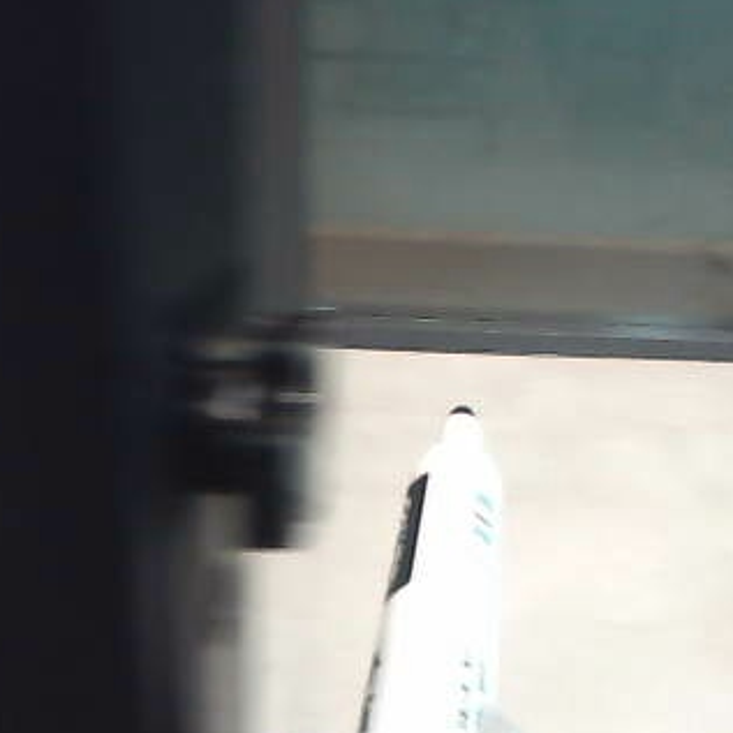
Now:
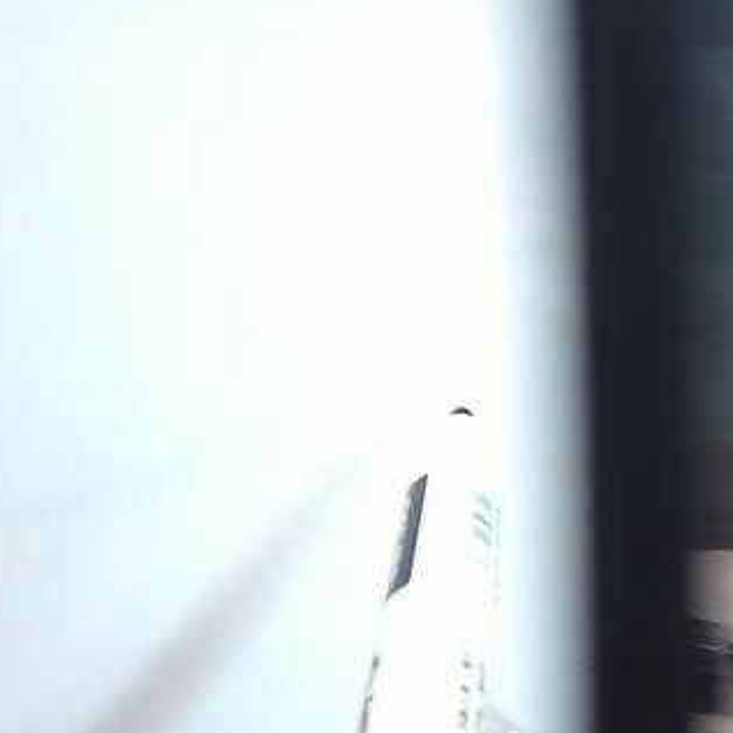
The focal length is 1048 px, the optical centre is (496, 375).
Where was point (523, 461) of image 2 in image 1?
out of view
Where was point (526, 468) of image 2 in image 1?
out of view
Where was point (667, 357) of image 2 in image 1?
out of view
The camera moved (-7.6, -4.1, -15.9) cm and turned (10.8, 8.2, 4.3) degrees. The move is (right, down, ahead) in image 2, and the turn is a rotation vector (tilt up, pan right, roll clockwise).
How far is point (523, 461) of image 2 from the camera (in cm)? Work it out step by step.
In image 1: out of view, so can't triangulate
Estimated depth ~ 22.6 cm
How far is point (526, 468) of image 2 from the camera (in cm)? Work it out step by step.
In image 1: out of view, so can't triangulate
Estimated depth ~ 22.6 cm
